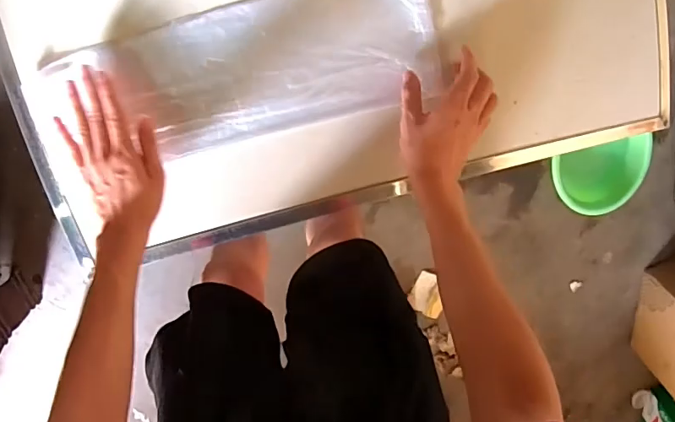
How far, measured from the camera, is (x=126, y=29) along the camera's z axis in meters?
0.482

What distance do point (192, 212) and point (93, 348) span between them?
0.208 meters

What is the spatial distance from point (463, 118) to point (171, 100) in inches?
11.85

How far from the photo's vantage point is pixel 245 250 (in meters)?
0.862

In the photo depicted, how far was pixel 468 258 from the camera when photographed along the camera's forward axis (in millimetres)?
458

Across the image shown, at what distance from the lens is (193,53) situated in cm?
50.6

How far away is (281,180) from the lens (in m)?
0.572

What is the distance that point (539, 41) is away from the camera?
55.1 cm

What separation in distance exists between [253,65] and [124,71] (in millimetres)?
137

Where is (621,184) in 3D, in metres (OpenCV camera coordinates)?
(0.761, -0.081, 1.236)

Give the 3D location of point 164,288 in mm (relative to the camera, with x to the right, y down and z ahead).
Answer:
(-415, 184, 1191)

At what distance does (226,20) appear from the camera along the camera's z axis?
0.498m

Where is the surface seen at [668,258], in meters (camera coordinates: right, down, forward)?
(1.116, 0.141, 1.477)

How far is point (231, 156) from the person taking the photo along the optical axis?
1.829 ft

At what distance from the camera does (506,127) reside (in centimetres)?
60.0

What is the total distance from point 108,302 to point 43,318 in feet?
3.080
